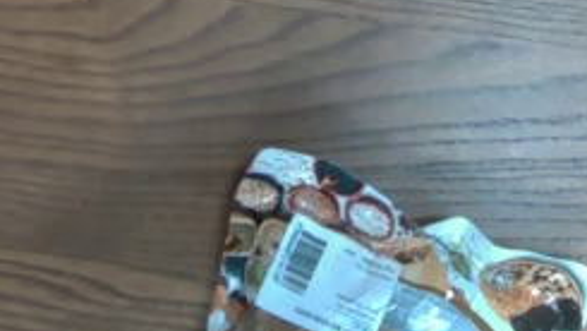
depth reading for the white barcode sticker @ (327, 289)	0.305 metres.
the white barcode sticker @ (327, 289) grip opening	0.047 metres.
